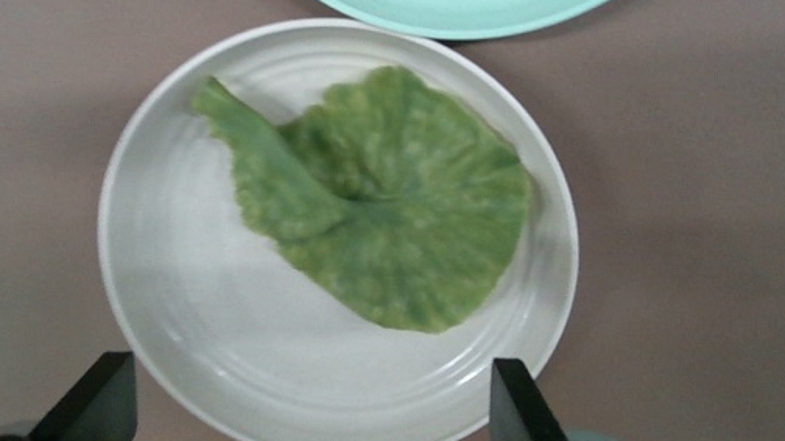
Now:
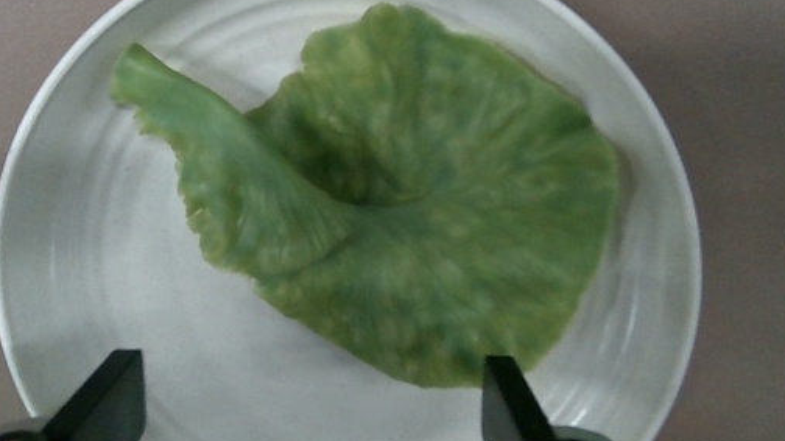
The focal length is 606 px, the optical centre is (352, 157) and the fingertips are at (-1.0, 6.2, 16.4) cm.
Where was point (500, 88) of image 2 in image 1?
[459, 130]
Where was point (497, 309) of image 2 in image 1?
[441, 279]
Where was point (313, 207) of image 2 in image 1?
[320, 199]
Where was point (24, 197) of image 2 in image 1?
[127, 170]
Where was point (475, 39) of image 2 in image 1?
[445, 95]
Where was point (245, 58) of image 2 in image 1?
[284, 88]
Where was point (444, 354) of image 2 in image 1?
[401, 306]
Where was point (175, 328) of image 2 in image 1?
[217, 266]
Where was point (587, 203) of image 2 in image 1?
[508, 216]
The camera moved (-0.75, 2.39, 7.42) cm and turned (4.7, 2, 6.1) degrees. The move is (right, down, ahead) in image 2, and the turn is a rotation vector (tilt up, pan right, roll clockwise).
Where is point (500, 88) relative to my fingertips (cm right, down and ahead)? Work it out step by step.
In image 1: (459, 130)
Lens distortion: small
With the camera's turn undone = (459, 130) rotated by (-4.7, -2, -6.1) degrees = (436, 170)
Parallax in y = 170 − 88 = 82 px
Pixels from centre = 170 − 157 = 13 px
Depth = (focal length × move down − pixels from centre × move ahead) / parallax = (606 × 2.39 − 13 × 7.42) / 82 = (1448.34 − 96.46) / 82 = 1351.88 / 82 = 16.5 cm
Right of the camera = (x − centre x) × depth / focal length = (500 − 352) × 16.5 / 606 = 4.0 cm
Down from the camera = (y − centre y) × depth / focal length = (88 − 157) × 16.5 / 606 = -1.9 cm
From the fingertips = (right, down, depth) − fingertips = (4.0, -1.9, 16.5) − (-1.0, 6.2, 16.4) = (5.0, -8.1, 0.1) cm
Is that point where the fingertips would close? no
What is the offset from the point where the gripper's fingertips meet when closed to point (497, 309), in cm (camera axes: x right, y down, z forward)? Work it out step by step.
In image 1: (441, 279)
Lens distortion: small
With the camera's turn undone = (441, 279) rotated by (-4.7, -2, -6.1) degrees = (436, 322)
Parallax in x = 436 − 497 = -61 px
Pixels from centre = 436 − 352 = 84 px
Depth = (focal length × move right − pixels from centre × move ahead) / parallax = (606 × (-0.75) − 84 × 7.42) / (-61) = (-454.5 − 623.28) / (-61) = -1077.78 / (-61) = 17.7 cm
Right of the camera = (x − centre x) × depth / focal length = (497 − 352) × 17.7 / 606 = 4.2 cm
Down from the camera = (y − centre y) × depth / focal length = (309 − 157) × 17.7 / 606 = 4.4 cm
From the fingertips = (right, down, depth) − fingertips = (4.2, 4.4, 17.7) − (-1.0, 6.2, 16.4) = (5.2, -1.8, 1.3) cm
Is that point where the fingertips would close? no
